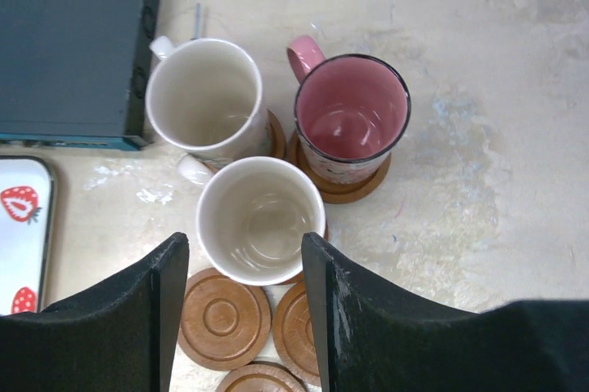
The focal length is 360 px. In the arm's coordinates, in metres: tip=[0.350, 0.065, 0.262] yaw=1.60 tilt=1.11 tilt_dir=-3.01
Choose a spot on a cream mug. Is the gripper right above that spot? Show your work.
Cream mug: pixel (207, 110)
Where the gripper would land: (296, 260)
Error right in the image ≈ -0.079 m
Error up in the image ≈ 0.149 m
Image right, in the arm's axes = (cos(yaw), sin(yaw)) = (cos(1.60), sin(1.60)) = (-0.029, 1.000)
Image up, in the arm's axes = (-sin(yaw), cos(yaw)) = (-1.000, -0.029)
Move = error right * image right + error up * image up = -0.079 * (-0.029, 1.000) + 0.149 * (-1.000, -0.029) = (-0.147, -0.083) m
Goal = tip + move = (0.350, 0.065) + (-0.147, -0.083) = (0.203, -0.018) m
Distance to move = sqrt((-0.147)^2 + (-0.083)^2) = 0.169 m
Lined up (within 0.02 m)? 0.169 >= 0.02, so no
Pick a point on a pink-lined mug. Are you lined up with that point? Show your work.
Pink-lined mug: pixel (353, 97)
Where the gripper would land: (296, 260)
Error right in the image ≈ 0.065 m
Error up in the image ≈ 0.150 m
Image right, in the arm's axes = (cos(yaw), sin(yaw)) = (cos(1.60), sin(1.60)) = (-0.029, 1.000)
Image up, in the arm's axes = (-sin(yaw), cos(yaw)) = (-1.000, -0.029)
Move = error right * image right + error up * image up = 0.065 * (-0.029, 1.000) + 0.150 * (-1.000, -0.029) = (-0.152, 0.061) m
Goal = tip + move = (0.350, 0.065) + (-0.152, 0.061) = (0.198, 0.126) m
Distance to move = sqrt((-0.152)^2 + 0.061^2) = 0.164 m
Lined up (within 0.02 m)? 0.164 >= 0.02, so no
